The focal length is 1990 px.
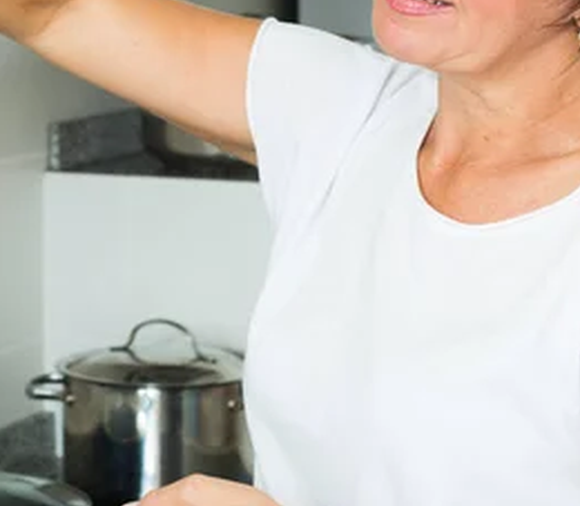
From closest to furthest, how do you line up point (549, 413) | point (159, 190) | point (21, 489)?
point (549, 413) < point (21, 489) < point (159, 190)

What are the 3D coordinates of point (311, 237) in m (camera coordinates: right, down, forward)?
(0.02, -0.01, 1.48)

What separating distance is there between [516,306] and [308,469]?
0.22 m

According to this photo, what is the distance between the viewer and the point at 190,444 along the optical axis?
2147mm

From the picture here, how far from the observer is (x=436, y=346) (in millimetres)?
1363

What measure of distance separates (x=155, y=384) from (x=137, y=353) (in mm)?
144

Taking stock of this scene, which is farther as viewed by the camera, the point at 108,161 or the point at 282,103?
the point at 108,161

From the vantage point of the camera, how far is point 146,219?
244 centimetres

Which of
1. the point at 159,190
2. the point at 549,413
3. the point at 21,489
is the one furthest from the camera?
the point at 159,190

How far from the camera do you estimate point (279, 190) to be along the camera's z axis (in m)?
1.54

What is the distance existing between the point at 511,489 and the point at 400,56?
30 centimetres

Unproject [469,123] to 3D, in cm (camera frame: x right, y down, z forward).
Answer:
(13, -9, 144)

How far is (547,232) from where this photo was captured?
1.34 metres

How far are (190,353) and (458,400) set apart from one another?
3.09 ft

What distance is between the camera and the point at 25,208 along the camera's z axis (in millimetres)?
2439

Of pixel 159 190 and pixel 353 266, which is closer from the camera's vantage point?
pixel 353 266

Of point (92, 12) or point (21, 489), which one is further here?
point (21, 489)

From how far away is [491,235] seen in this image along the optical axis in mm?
1360

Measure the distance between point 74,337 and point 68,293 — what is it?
0.06m

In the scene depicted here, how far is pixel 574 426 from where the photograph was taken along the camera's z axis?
4.30ft

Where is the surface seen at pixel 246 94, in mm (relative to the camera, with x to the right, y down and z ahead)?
(-34, -123, 1540)

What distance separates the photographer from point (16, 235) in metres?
2.42

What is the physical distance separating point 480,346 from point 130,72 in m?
0.38
